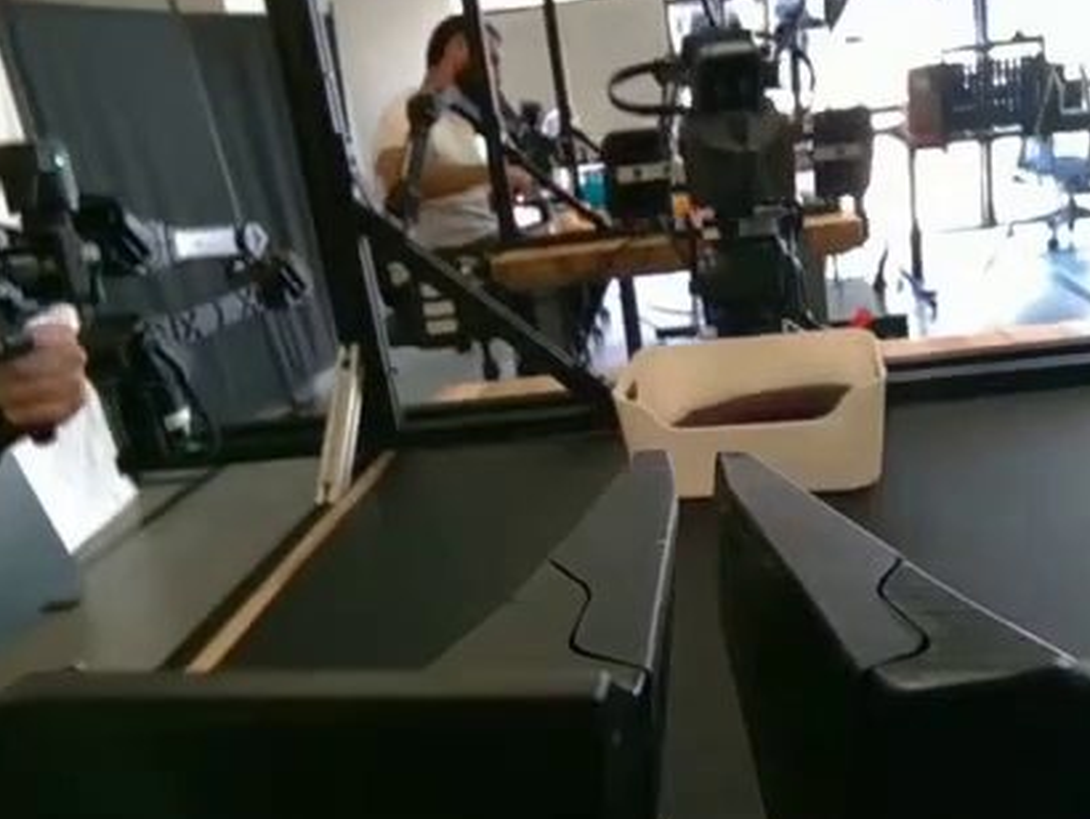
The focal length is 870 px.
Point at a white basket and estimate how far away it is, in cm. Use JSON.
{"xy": [676, 378], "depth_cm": 75.8}
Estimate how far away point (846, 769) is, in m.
0.06
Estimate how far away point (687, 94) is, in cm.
61.9
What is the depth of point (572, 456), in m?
0.78
